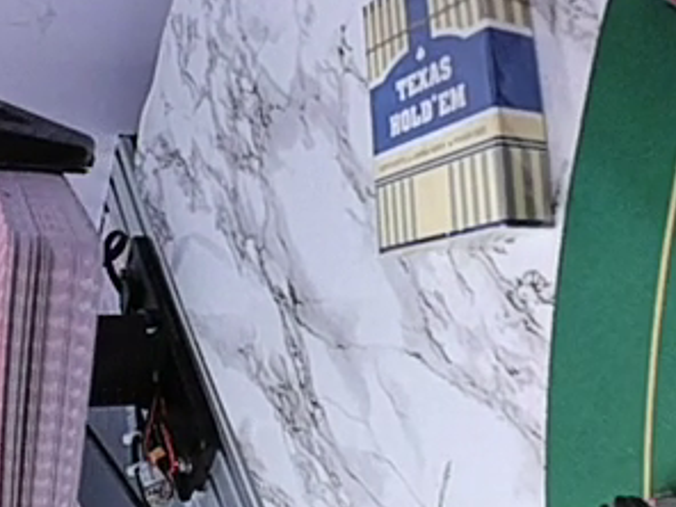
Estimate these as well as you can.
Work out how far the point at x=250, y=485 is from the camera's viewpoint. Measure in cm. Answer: 40.4 centimeters.
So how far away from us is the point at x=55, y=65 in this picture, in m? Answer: 0.587 meters.
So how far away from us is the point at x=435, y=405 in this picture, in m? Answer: 0.270 meters.
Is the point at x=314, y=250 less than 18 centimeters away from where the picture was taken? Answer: No.
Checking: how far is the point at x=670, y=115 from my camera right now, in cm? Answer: 18.3 centimeters.
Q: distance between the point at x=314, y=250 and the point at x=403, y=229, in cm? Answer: 10.0 centimeters.
